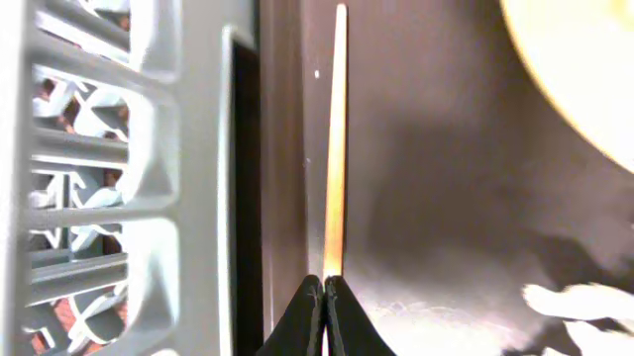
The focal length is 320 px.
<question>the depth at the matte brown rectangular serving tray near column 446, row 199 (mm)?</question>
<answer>Looks like 123 millimetres.</answer>
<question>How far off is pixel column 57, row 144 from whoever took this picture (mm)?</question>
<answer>I'd estimate 121 millimetres.</answer>
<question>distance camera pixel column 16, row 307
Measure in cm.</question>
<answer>The camera is 6.3 centimetres from pixel column 16, row 307.</answer>
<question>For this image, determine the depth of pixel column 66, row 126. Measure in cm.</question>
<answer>I'd estimate 19.3 centimetres.</answer>
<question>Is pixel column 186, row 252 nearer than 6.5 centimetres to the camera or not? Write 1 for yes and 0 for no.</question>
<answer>0</answer>
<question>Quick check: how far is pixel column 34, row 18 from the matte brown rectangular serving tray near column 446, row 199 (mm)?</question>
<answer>About 129 millimetres, straight-line.</answer>
